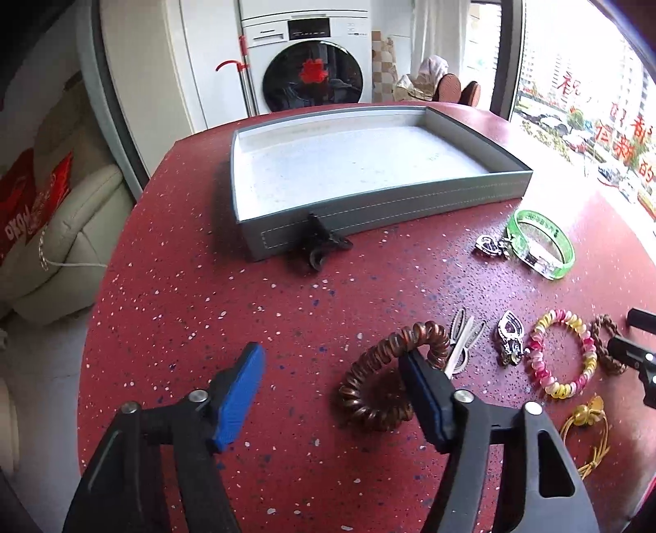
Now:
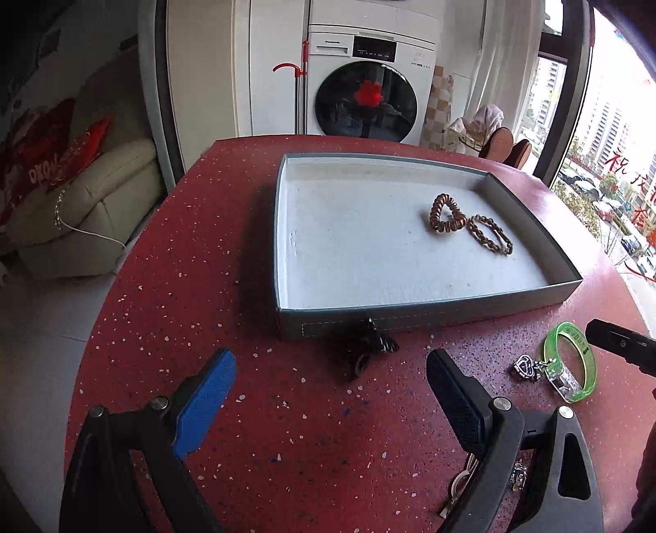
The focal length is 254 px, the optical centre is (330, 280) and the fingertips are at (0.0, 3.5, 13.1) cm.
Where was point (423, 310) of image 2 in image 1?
[366, 202]
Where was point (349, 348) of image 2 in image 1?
[303, 246]
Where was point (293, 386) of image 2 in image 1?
[265, 292]
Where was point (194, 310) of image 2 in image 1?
[177, 263]
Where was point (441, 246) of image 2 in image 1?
[387, 168]
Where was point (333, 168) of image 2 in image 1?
[282, 132]
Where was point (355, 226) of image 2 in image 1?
[306, 168]
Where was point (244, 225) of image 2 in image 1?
[211, 193]
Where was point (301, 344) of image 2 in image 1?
[268, 259]
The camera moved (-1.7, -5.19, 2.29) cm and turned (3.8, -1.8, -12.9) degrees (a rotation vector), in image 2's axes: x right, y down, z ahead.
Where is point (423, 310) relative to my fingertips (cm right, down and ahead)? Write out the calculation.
Match in image 1: (366, 202)
Lens distortion: small
Corrected for the turn = (366, 202) rotated by (-3.8, 1.8, 12.9) degrees = (388, 230)
Parallax in y = 230 − 310 = -80 px
Pixels from centre = 230 − 280 = -50 px
Depth = (focal length × move down − pixels from centre × move ahead) ÷ parallax = (254 × (-5.19) − (-50) × 2.29) ÷ (-80) = (-1318.26 − (-114.5)) ÷ (-80) = -1203.76 ÷ (-80) = 15.0 cm
Right of the camera ≈ 5.8 cm
Down from the camera ≈ 1.9 cm
Offset = (right, down, depth) − fingertips = (5.8, 1.9, 15.0) − (0.0, 3.5, 13.1) = (5.8, -1.6, 1.9) cm
Between the fingers? no
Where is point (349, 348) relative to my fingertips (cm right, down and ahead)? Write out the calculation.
Match in image 1: (303, 246)
Lens distortion: small
Corrected for the turn = (303, 246) rotated by (-3.8, 1.8, 12.9) degrees = (317, 259)
Parallax in y = 259 − 348 = -89 px
Pixels from centre = 259 − 280 = -21 px
Depth = (focal length × move down − pixels from centre × move ahead) ÷ parallax = (254 × (-5.19) − (-21) × 2.29) ÷ (-89) = (-1318.26 − (-48.09)) ÷ (-89) = -1270.17 ÷ (-89) = 14.3 cm
Right of the camera = (x − centre x) × depth ÷ focal length = (349 − 330) × 14.3 ÷ 254 = 1.1 cm
Down from the camera = (y − centre y) × depth ÷ focal length = (348 − 280) × 14.3 ÷ 254 = 3.8 cm
Offset = (right, down, depth) − fingertips = (1.1, 3.8, 14.3) − (0.0, 3.5, 13.1) = (1.1, 0.3, 1.2) cm
Between the fingers? maybe
